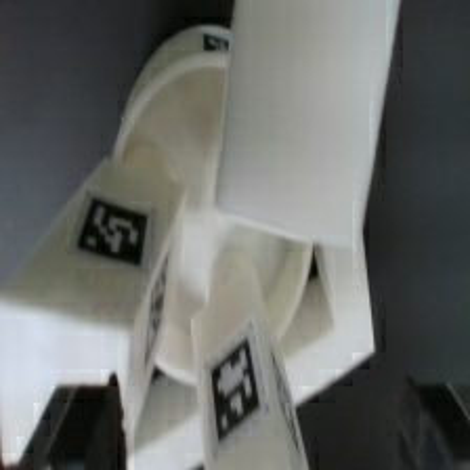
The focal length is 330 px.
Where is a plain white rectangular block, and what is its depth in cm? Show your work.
Position in the image: (307, 78)
Edge pixels: (227, 109), (379, 124)
Apparent span = √((379 - 227)² + (124 - 109)²) = 153 px
Actual span ≈ 3.5 cm
Depth = focal length · actual span / apparent span = 330 · 3.5 / 153 = 7.5 cm
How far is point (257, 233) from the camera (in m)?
0.18
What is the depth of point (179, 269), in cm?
18.3
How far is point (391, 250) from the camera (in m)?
0.21
